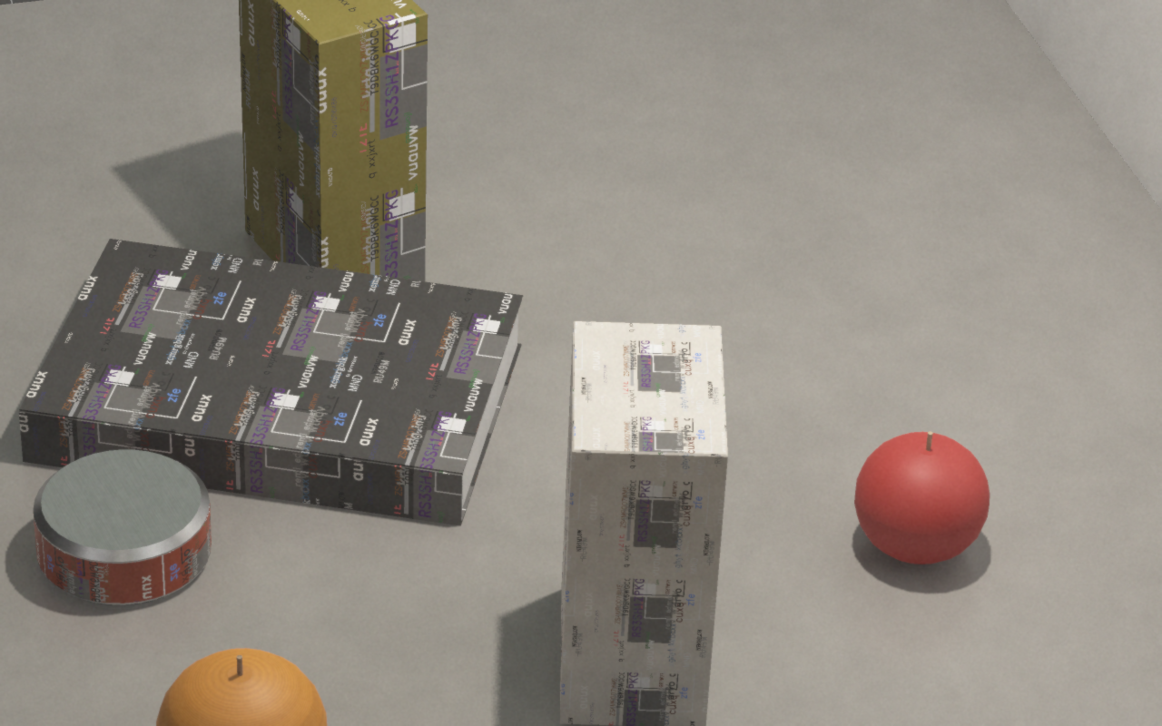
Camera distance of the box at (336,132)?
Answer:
6 ft
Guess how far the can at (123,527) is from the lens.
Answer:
5 ft
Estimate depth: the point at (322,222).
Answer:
6 ft
